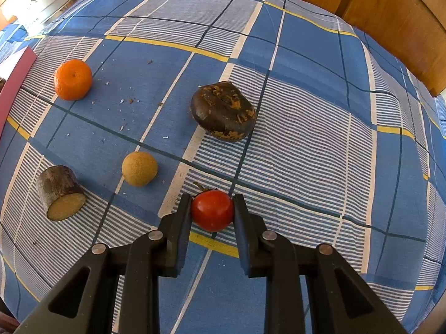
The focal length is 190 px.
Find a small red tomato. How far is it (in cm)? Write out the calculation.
Pixel: (213, 211)
Edge pixels: (191, 206), (233, 209)
Size in pixels = √((233 − 191)² + (209 − 206)²) = 42 px
Actual size ≈ 2.5 cm
Depth = focal length × actual size / size in pixels = 190 × 2.5 / 42 = 11.3 cm
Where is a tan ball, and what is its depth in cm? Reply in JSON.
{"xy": [139, 168], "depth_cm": 11.3}
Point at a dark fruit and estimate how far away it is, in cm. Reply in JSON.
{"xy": [223, 111], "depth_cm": 11.8}
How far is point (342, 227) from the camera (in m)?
0.117
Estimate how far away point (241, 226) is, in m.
0.088
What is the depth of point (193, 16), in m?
0.195
